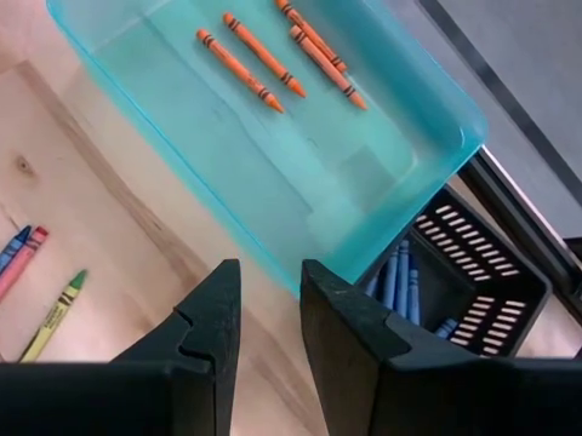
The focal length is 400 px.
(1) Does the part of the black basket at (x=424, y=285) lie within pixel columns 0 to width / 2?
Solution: no
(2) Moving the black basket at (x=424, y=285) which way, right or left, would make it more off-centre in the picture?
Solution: right
